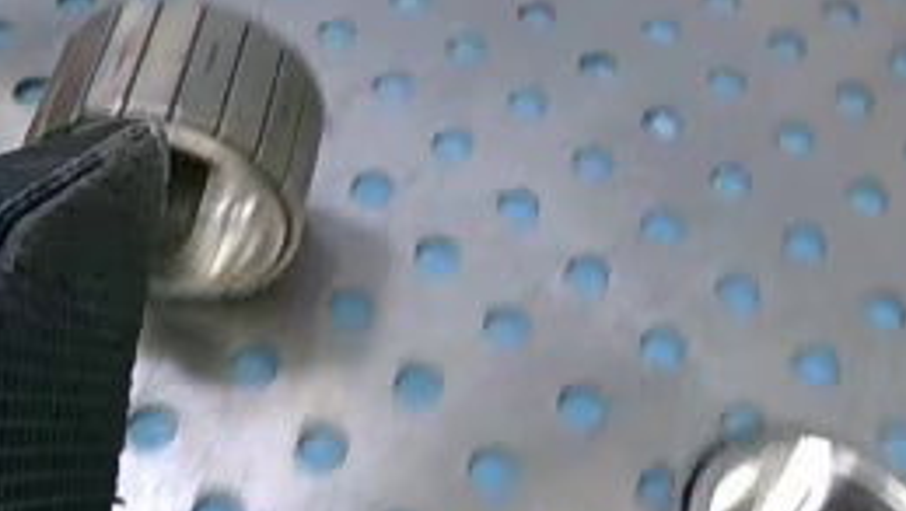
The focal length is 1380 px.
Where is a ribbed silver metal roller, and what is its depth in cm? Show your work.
Position in the image: (187, 64)
Opposite edges: (96, 12), (293, 253)
Size in the image = sqrt((293 - 96)^2 + (253 - 12)^2) = 311 px
True size ≈ 3.9 cm
Depth = focal length * true size / size in the image = 1380 * 3.9 / 311 = 17.3 cm
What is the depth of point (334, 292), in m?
0.185
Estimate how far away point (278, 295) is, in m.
0.184
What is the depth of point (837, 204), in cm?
20.2
